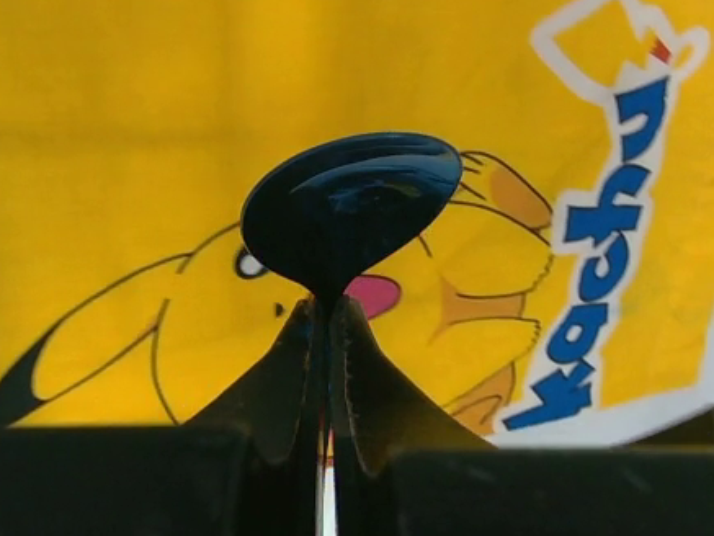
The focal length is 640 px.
Measured in 3D, the distance from pixel (26, 162) to pixel (569, 110) is 11 inches.
Measured in 3D, the distance from pixel (605, 259) to pixel (152, 13) is 12 inches.
Measured in 3D, the distance from pixel (520, 20) to pixel (628, 175) is 5 inches.
Pixel (687, 56) has a depth from the camera of 14 inches.
The distance between the camera and pixel (569, 110) comes out to 14 inches.
Depth comparison of pixel (520, 20) and pixel (605, 259): the farther is pixel (605, 259).
Seen from the camera, of pixel (26, 162) and pixel (628, 175) the further one is pixel (628, 175).
